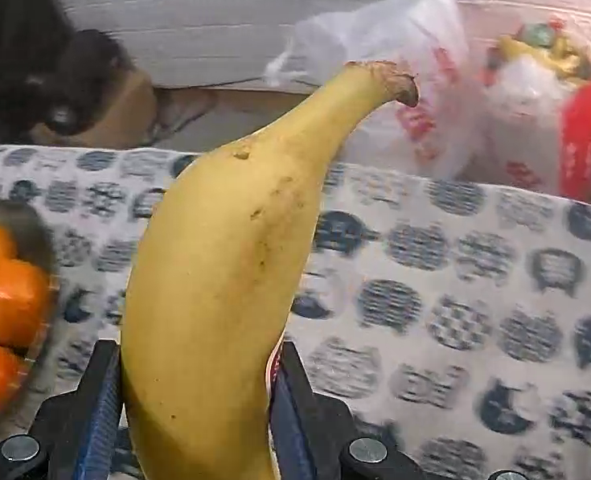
In this picture, how far from the camera is the banana at (215,358) in mm? about 97 mm
How far is the surface at (590,291) from me, looking through this camera in mm? about 286 mm
What distance is the surface at (368,337) from the camera at in mm? about 303 mm
Can you estimate how far the surface at (223,117) is from the banana at (215,358) in mm? about 974 mm
Tell me if the surface at (223,117) is farther away than the surface at (534,473). yes
